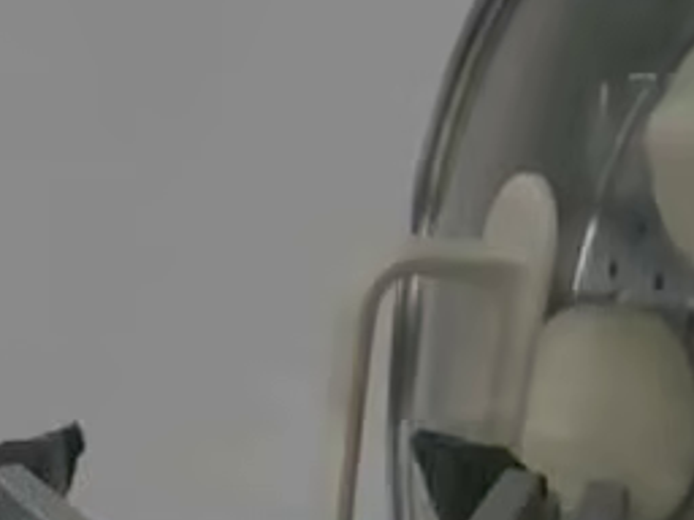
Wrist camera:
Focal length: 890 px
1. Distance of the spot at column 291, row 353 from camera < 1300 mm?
Yes.
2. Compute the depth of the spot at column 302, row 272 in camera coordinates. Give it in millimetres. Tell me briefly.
599 mm or so.
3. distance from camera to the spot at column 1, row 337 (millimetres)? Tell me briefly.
Depth: 550 mm.
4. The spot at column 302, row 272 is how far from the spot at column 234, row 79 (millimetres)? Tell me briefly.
About 135 mm apart.
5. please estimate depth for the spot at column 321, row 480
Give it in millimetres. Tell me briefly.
I'd estimate 624 mm.
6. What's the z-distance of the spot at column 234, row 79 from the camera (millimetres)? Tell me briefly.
It's roughly 560 mm from the lens.
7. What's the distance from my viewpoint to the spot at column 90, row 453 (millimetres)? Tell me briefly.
The depth is 585 mm.
